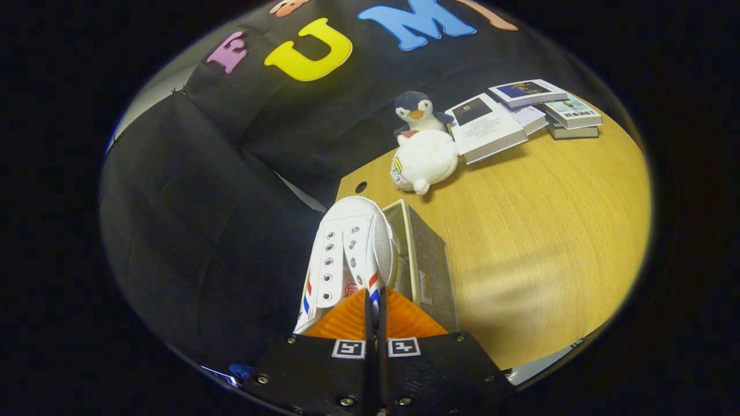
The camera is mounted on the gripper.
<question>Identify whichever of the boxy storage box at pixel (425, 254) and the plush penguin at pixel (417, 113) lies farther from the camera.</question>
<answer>the plush penguin</answer>
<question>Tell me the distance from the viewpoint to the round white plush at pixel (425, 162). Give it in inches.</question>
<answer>15.5 inches</answer>
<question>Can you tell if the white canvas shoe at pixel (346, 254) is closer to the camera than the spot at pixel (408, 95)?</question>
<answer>yes</answer>
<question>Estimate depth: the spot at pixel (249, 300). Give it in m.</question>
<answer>0.583 metres</answer>
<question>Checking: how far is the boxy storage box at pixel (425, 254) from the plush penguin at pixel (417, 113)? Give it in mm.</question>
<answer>397 millimetres</answer>
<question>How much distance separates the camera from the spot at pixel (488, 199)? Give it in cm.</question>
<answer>33.4 centimetres</answer>
